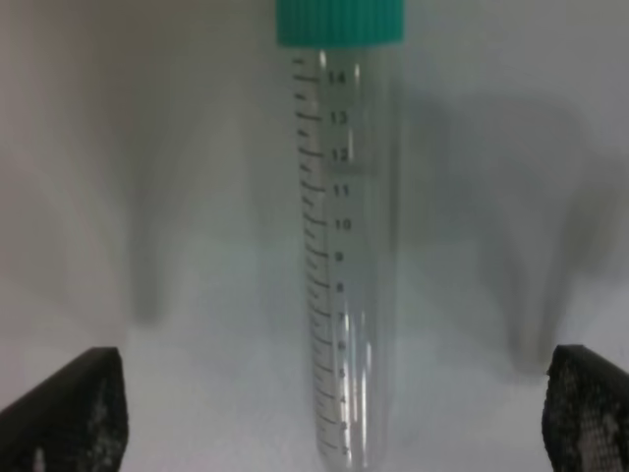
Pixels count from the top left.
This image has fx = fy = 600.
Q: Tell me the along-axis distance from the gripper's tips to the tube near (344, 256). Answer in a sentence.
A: The along-axis distance from the fingertips to the tube near (344, 256) works out to 28 mm.
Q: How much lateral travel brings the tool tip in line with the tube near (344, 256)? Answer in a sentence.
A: The horizontal offset in the image from the tool tip to the tube near (344, 256) is 5 mm right.
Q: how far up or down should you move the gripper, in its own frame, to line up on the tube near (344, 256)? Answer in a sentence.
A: According to the wrist camera, the tube near (344, 256) sits relative to the claw's center line at 16 mm up.
